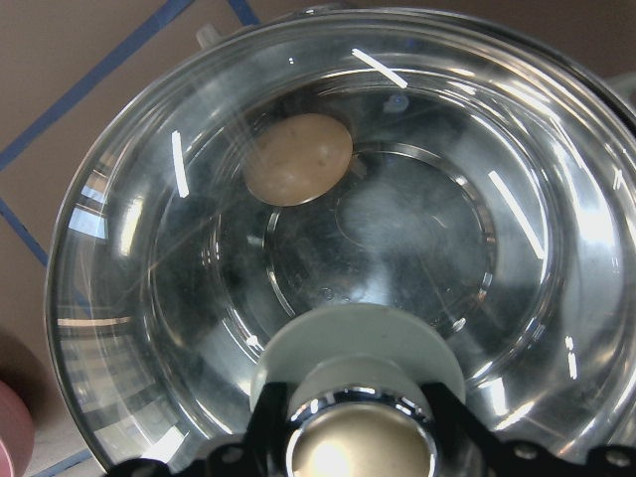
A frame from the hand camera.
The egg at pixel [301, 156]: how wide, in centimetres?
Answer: around 5.9 centimetres
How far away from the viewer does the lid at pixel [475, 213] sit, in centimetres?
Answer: around 26.0 centimetres
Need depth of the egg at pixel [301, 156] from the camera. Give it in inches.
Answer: around 9.0 inches
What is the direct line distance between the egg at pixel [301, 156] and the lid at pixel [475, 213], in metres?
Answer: around 0.106 metres
